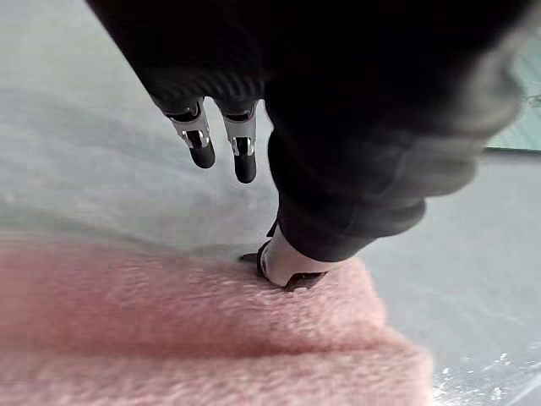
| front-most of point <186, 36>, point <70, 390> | point <186, 36> |
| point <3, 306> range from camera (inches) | 4 |
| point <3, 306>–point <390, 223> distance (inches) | 6 |
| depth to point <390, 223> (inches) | 3 |
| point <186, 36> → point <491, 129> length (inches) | 3 |
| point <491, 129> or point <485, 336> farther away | point <485, 336> |
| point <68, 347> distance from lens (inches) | 4 |
